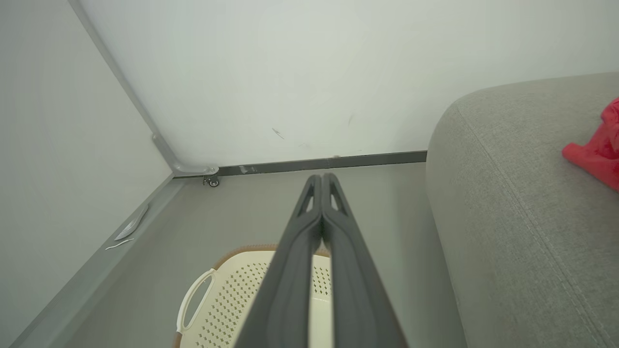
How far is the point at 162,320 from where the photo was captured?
1.878 ft

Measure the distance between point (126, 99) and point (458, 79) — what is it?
1014mm

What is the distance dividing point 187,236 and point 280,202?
0.321 m

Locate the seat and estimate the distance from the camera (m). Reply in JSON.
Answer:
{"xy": [508, 203], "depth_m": 0.253}

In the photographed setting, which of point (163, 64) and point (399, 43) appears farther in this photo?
point (163, 64)

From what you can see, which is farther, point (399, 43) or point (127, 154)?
point (127, 154)

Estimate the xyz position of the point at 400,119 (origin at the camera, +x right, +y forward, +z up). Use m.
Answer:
(0.271, 0.712, 0.161)

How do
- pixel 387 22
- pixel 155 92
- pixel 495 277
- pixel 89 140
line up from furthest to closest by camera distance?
1. pixel 155 92
2. pixel 89 140
3. pixel 387 22
4. pixel 495 277

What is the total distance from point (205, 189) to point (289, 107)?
1.615 ft

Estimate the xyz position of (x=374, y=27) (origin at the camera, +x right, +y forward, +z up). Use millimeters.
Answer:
(156, 573, 352)

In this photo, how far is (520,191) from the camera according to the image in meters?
0.246

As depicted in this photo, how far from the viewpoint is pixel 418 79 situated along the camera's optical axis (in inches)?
24.84

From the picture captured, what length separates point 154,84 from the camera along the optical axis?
0.786 meters

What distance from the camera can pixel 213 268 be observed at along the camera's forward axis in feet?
1.537

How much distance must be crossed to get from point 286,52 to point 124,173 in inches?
25.59

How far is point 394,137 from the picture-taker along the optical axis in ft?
2.476

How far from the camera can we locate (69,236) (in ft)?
2.058

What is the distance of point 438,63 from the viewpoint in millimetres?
598
